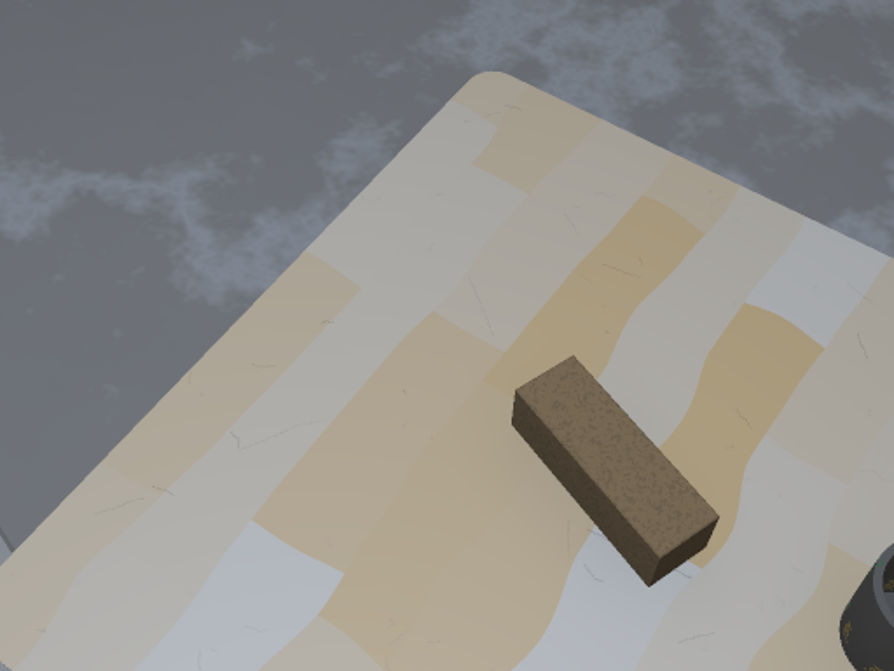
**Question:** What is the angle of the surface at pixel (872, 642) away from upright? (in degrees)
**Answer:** 1 degree

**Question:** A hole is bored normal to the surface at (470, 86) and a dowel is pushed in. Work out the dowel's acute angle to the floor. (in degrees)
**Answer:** 88 degrees

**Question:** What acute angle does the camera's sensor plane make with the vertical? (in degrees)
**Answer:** 55 degrees

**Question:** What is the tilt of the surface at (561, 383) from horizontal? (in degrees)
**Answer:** 0 degrees

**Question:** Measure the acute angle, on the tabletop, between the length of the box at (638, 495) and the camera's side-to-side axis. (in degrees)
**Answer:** 55 degrees

